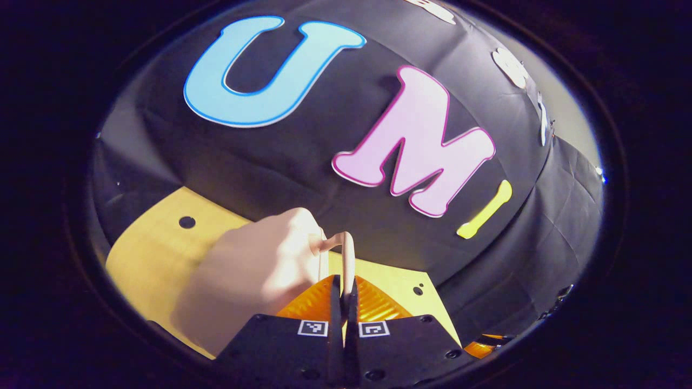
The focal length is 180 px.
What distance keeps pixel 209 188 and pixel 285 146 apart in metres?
0.293

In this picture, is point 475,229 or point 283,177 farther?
point 475,229

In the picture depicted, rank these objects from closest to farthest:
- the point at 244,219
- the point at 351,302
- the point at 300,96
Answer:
the point at 351,302 → the point at 300,96 → the point at 244,219

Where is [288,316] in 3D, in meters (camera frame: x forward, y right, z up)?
(0.071, -0.032, -0.075)

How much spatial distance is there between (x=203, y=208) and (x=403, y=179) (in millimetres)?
622

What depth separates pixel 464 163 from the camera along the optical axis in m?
0.366

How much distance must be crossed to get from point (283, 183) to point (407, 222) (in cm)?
35.8

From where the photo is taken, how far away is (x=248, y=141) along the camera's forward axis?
29.7 centimetres

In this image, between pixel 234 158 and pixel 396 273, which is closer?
pixel 234 158

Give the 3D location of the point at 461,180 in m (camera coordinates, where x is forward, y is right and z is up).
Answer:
(0.397, 0.320, 0.052)

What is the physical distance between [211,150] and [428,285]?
3.245 feet

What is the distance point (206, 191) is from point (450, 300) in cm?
122.9

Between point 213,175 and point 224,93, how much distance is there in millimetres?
240

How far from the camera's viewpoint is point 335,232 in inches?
19.40

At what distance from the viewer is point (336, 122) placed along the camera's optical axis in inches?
11.61

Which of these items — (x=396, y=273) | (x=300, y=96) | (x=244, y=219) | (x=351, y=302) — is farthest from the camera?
(x=396, y=273)

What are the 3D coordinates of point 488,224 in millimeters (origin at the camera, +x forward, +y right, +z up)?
(529, 593, -127)

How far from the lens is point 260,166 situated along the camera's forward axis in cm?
34.0

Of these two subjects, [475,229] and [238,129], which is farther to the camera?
[475,229]

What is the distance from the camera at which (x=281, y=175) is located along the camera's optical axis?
14.08 inches

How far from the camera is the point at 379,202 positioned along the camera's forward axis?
1.388 feet

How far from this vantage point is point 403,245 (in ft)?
1.796

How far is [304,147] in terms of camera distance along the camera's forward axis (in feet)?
1.047
